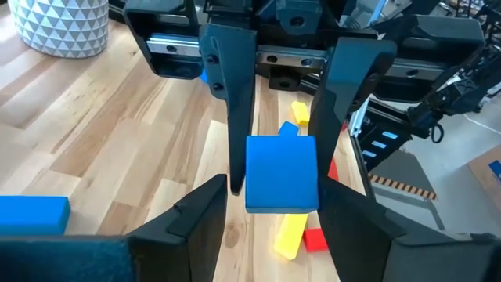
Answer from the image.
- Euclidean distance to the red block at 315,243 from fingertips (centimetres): 28.8
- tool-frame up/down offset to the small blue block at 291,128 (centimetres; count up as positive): -8.2
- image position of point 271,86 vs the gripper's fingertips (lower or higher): higher
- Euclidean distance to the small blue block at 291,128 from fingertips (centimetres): 37.7
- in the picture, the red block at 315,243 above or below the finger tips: below
